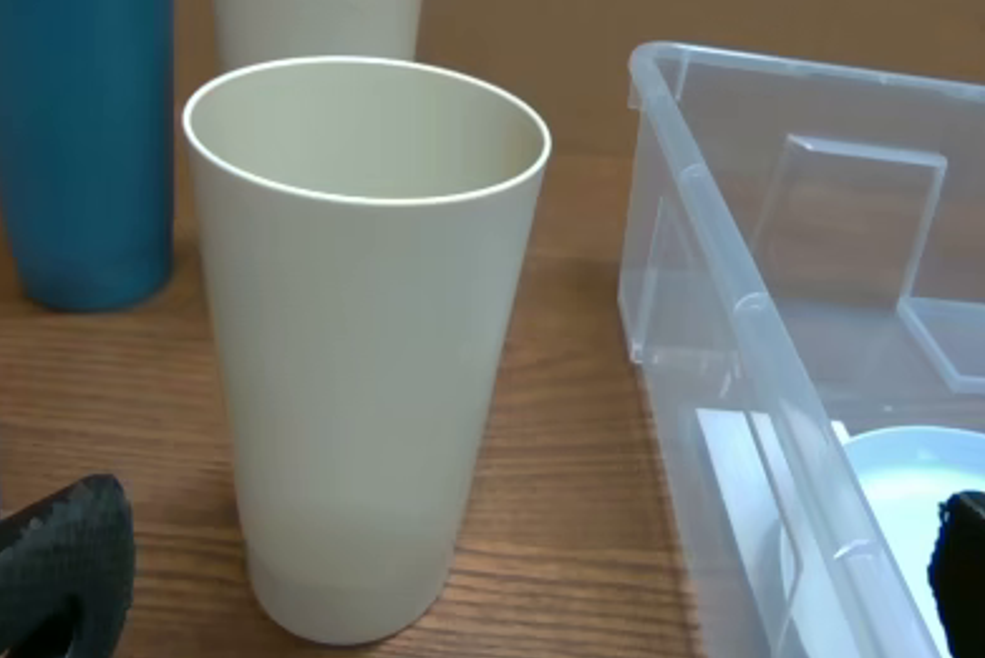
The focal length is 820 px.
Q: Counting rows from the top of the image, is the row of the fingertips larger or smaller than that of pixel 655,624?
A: smaller
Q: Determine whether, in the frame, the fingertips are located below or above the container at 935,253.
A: below
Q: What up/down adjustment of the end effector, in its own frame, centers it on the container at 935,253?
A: down: 14.8 cm
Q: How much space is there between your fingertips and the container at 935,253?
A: approximately 44.2 cm
